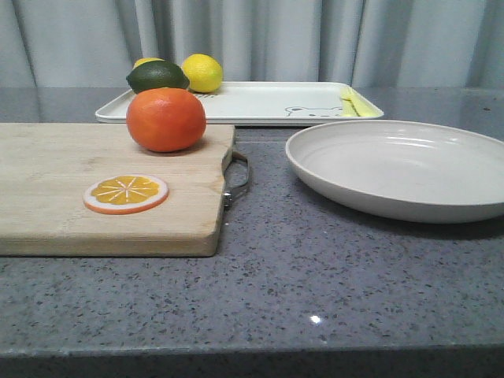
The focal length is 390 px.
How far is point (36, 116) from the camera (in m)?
0.766
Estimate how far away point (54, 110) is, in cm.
78.2
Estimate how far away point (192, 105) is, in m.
0.346
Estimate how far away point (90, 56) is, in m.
0.727
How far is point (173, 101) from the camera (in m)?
0.334
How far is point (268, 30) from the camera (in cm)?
77.2
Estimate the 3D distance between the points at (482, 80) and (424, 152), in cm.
58.1
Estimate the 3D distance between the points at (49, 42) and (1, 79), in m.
0.113
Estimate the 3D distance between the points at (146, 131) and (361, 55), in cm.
54.9
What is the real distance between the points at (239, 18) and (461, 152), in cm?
49.3
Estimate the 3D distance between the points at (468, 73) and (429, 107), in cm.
9.2
